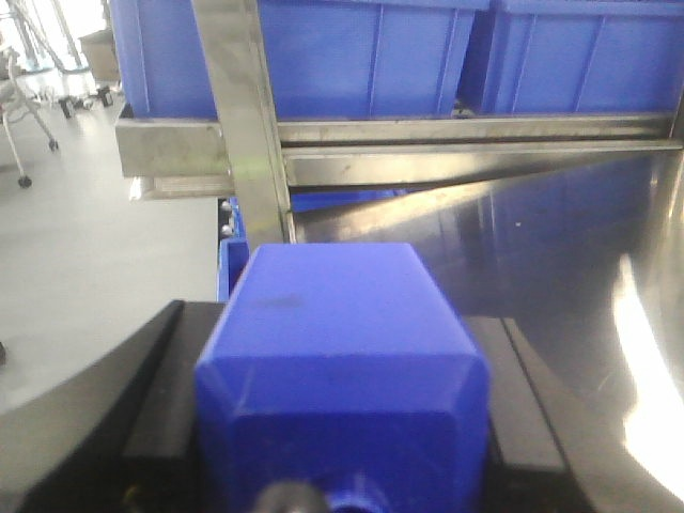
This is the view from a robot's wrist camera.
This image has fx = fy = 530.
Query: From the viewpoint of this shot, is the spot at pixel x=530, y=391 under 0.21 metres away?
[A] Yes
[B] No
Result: [A]
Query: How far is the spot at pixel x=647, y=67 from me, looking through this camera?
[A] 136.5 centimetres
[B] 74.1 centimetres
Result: [B]
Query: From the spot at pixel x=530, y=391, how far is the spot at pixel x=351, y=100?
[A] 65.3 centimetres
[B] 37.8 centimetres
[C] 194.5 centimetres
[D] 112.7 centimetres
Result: [A]
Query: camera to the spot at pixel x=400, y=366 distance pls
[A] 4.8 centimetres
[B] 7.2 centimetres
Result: [B]
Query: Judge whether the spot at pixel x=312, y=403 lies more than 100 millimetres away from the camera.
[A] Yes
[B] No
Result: [B]
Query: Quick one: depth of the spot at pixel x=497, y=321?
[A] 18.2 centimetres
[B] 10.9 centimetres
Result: [B]
